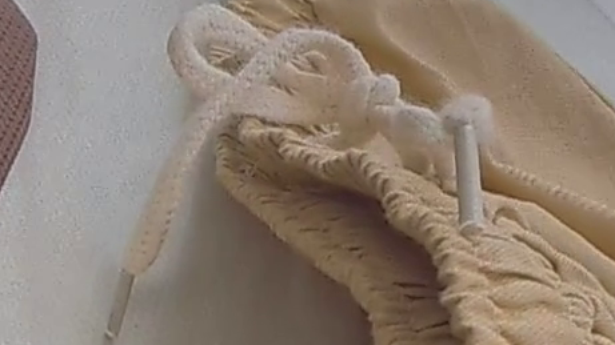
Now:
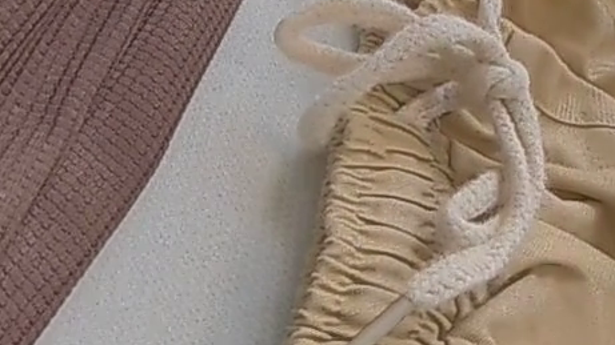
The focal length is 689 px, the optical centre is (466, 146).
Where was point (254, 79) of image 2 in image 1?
out of view
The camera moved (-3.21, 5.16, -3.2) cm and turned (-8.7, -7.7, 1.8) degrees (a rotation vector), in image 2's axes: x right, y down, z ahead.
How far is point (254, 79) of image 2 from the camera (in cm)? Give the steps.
In image 1: out of view, so can't triangulate
Estimated depth ≈ 16.3 cm
